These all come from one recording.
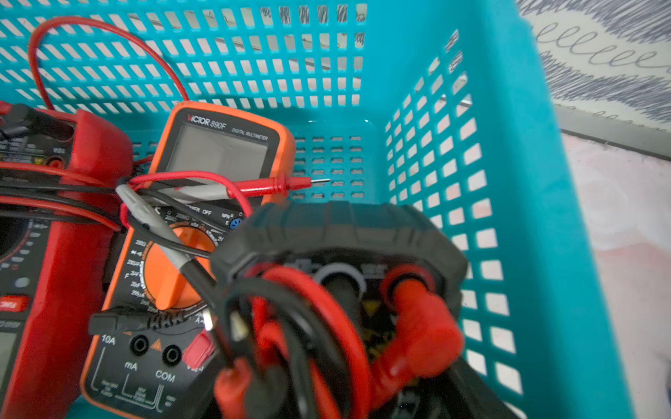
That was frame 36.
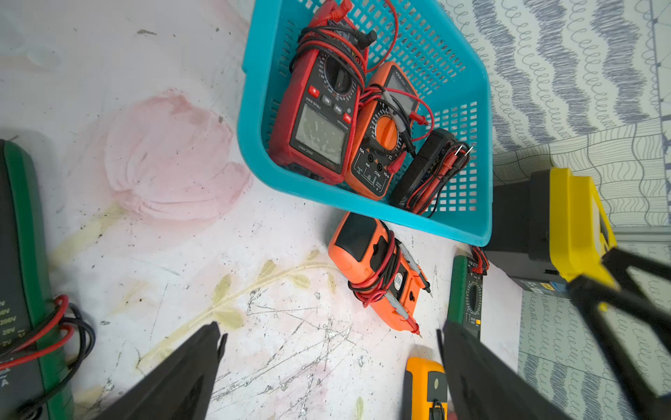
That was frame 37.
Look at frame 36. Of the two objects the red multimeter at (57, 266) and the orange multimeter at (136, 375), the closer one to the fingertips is the orange multimeter.
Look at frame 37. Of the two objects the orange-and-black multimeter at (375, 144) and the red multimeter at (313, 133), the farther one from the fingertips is the orange-and-black multimeter.
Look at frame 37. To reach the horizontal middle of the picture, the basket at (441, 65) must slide left.
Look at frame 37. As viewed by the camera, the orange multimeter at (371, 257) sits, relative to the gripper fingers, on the right.
